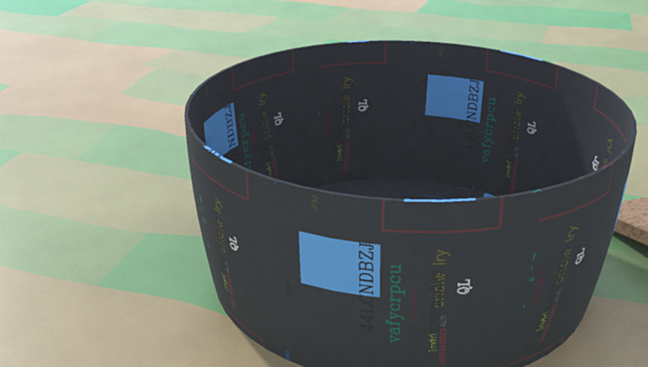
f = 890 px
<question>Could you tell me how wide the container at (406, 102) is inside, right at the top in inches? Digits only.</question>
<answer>5</answer>
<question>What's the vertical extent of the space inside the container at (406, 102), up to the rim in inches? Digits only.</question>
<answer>2</answer>
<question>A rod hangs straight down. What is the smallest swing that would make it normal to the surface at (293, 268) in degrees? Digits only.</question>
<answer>85</answer>
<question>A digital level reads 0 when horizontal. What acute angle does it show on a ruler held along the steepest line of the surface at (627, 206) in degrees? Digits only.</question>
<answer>11</answer>
